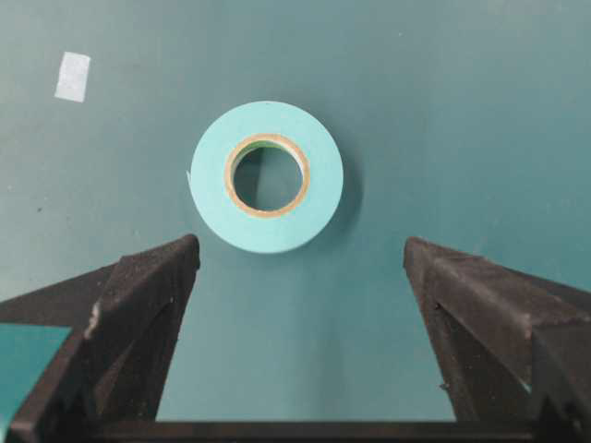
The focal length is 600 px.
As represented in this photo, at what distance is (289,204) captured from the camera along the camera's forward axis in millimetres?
210

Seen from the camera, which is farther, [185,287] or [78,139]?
[78,139]

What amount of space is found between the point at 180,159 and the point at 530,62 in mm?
136

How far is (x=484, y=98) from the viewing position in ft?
0.733

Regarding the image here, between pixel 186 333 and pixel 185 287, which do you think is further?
pixel 186 333

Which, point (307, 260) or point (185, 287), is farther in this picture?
point (307, 260)

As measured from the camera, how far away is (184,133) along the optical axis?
0.737ft

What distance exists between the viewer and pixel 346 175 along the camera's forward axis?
22.3 cm

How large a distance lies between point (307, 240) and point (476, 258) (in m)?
0.086

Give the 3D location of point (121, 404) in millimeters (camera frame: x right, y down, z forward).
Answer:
(-33, 34, 117)

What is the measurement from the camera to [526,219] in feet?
0.723

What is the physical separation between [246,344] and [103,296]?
0.121m

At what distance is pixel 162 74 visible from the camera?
226mm

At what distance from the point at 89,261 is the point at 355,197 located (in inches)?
3.98

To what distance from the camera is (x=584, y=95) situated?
0.732 ft

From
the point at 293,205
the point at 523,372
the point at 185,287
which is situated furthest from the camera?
the point at 293,205

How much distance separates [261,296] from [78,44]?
11.8 centimetres

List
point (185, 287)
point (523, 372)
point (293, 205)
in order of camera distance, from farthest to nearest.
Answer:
1. point (293, 205)
2. point (185, 287)
3. point (523, 372)

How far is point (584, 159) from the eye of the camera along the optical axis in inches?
8.72

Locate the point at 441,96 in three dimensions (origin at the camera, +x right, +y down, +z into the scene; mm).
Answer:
(56, -50, 224)

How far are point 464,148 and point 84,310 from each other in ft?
0.543

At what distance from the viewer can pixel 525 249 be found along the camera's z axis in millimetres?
220

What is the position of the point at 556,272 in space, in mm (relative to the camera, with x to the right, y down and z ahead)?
(97, 15, 219)
